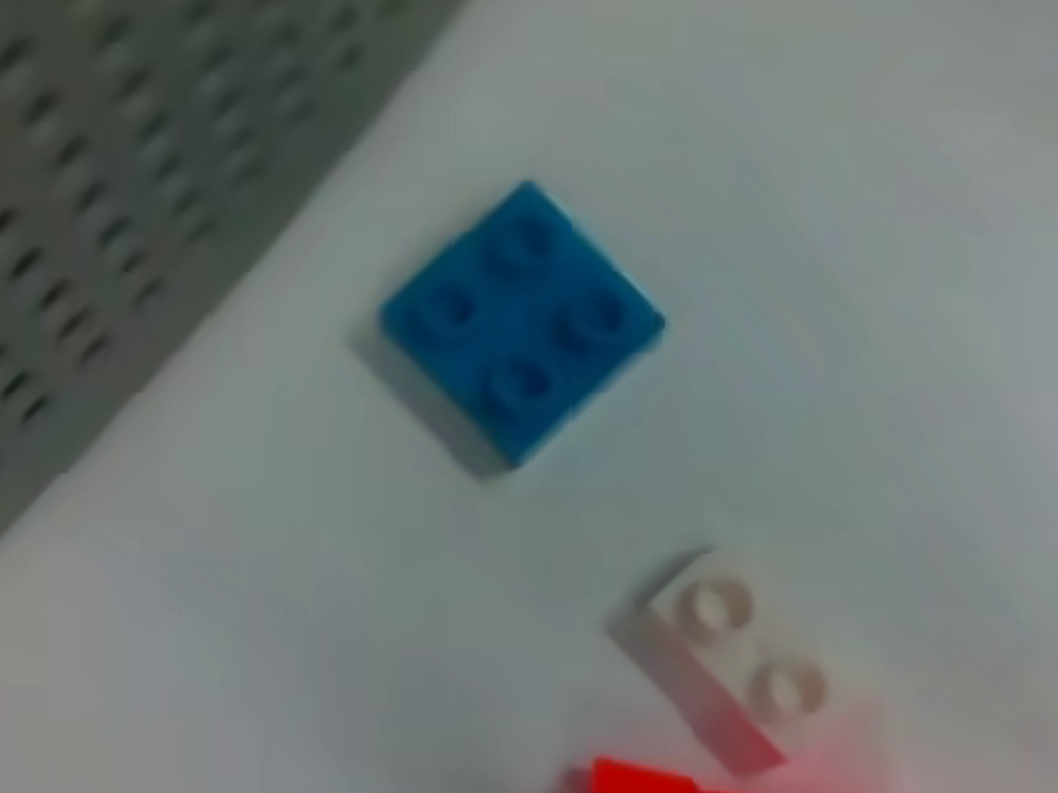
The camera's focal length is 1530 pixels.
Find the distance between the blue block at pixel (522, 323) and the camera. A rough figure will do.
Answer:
23 cm.
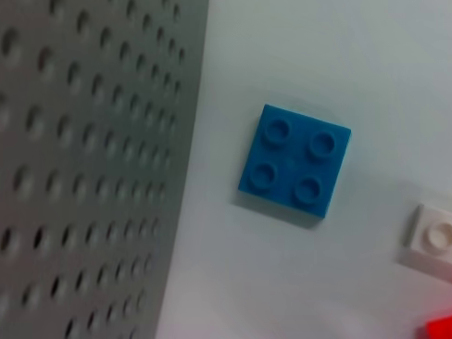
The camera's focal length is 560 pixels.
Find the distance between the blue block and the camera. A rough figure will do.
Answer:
19 cm.
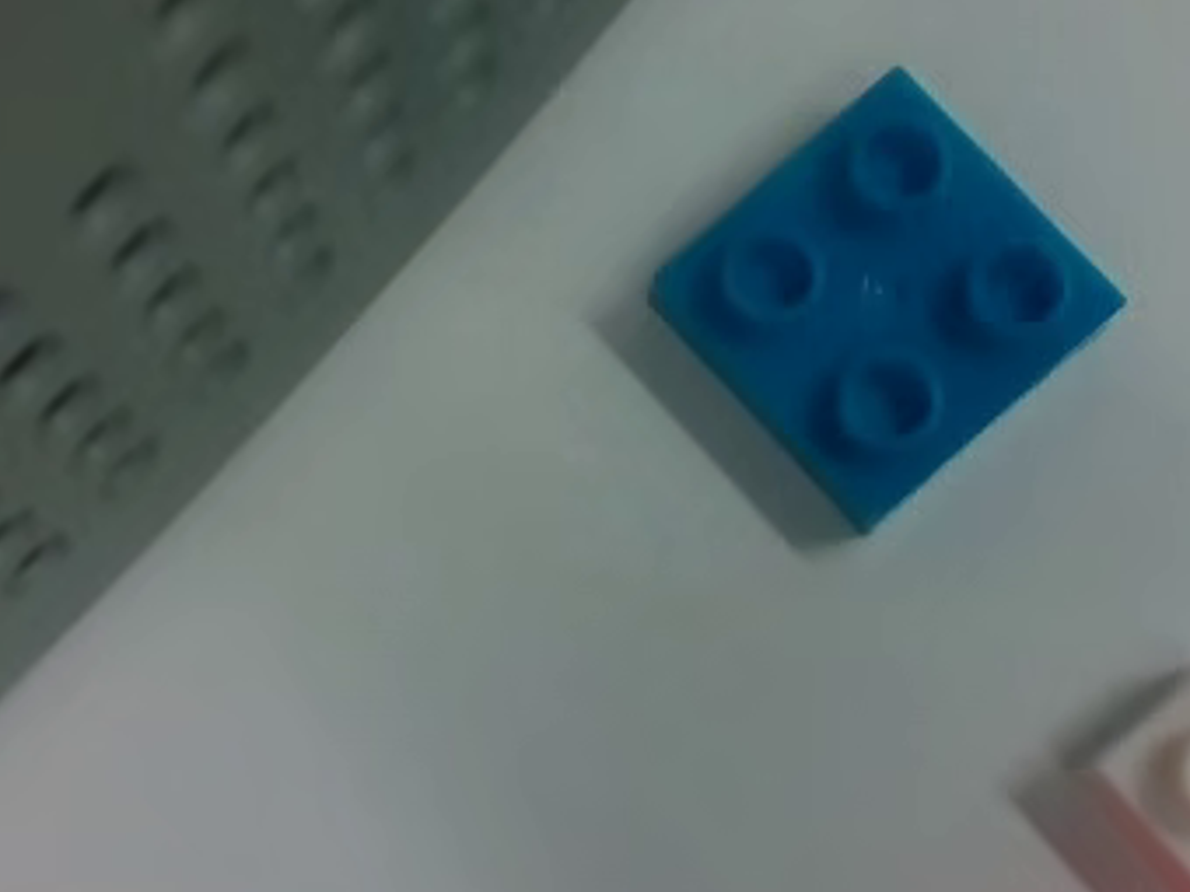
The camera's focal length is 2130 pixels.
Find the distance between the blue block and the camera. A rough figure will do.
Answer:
19 cm.
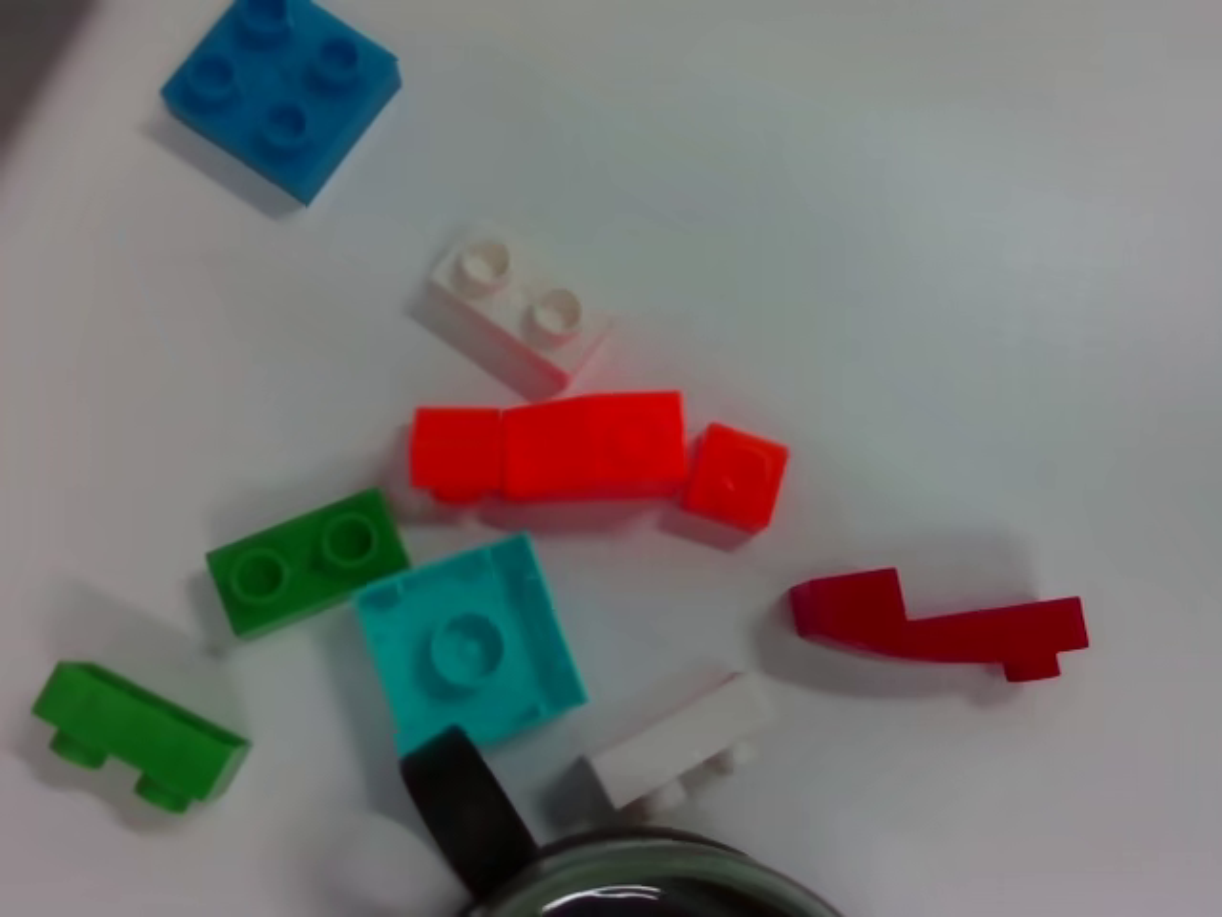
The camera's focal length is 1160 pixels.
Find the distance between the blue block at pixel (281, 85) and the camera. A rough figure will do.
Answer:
21 cm.
